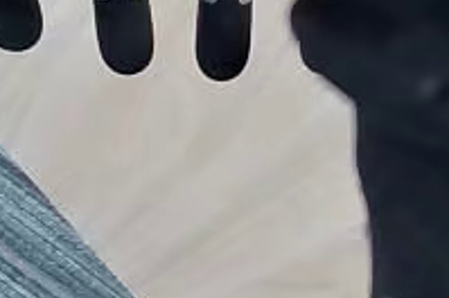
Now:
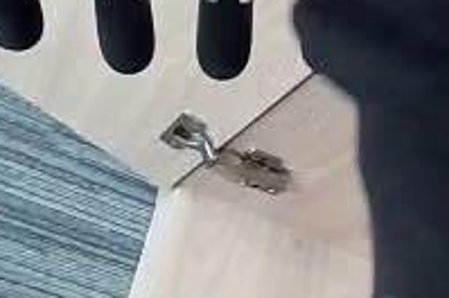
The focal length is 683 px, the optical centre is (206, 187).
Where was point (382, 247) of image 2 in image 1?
on the gripper
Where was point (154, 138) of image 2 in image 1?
out of view
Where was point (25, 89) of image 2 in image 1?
[119, 269]
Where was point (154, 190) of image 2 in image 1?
out of view
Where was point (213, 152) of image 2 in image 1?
out of view
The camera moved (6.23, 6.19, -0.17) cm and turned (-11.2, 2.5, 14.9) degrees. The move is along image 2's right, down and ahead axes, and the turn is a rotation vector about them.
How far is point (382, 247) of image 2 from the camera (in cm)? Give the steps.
Same point in image 1: it moves with the camera, so can't triangulate
Depth ≈ 5.7 cm
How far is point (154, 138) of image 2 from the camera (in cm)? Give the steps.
Same point in image 1: out of view, so can't triangulate
Depth ≈ 56.5 cm
